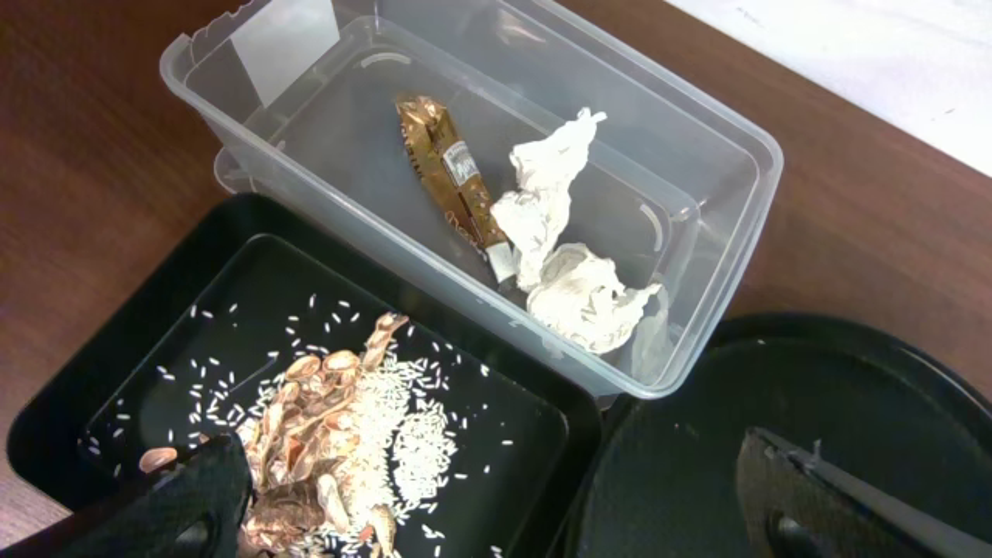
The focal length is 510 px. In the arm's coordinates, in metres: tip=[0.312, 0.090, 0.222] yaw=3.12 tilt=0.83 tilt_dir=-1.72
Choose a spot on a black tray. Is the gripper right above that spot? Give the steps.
Black tray: pixel (253, 261)
Spot straight below the gripper: (443, 468)
Offset right in the picture ~ -0.132 m
Offset up in the picture ~ 0.128 m
Picture right, in the arm's axes = (cos(yaw), sin(yaw)) = (cos(3.12), sin(3.12)) = (-1.000, 0.022)
Picture up, in the arm's axes = (-sin(yaw), cos(yaw)) = (-0.022, -1.000)
Move = offset right * picture right + offset up * picture up = -0.132 * (-1.000, 0.022) + 0.128 * (-0.022, -1.000) = (0.129, -0.131) m
Target = tip + move = (0.312, 0.090) + (0.129, -0.131) = (0.441, -0.041) m
Length of the move = sqrt(0.129**2 + (-0.131)**2) = 0.184 m
Lined up (within 0.02 m)? 0.184 >= 0.02, so no
